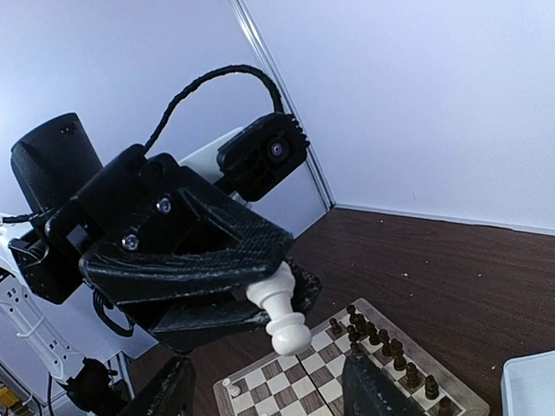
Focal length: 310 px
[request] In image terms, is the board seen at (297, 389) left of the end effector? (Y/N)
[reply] N
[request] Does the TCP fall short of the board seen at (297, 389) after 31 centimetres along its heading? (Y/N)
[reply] N
